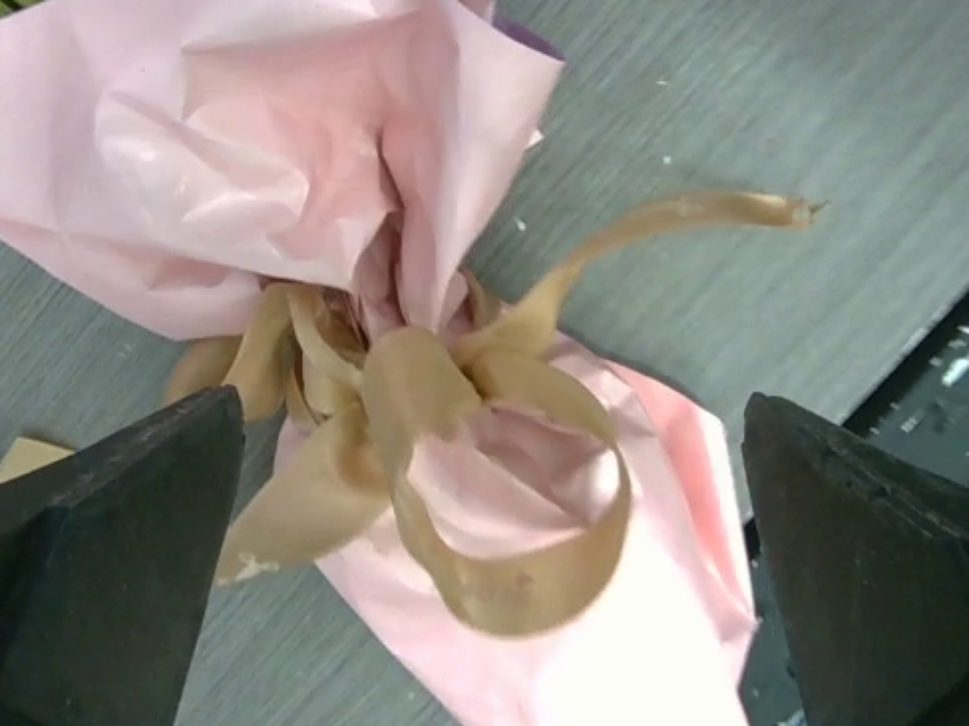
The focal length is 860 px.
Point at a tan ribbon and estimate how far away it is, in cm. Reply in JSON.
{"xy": [385, 394], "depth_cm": 17.7}
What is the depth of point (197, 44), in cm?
16.2
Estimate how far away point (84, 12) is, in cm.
16.5
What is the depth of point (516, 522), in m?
0.221
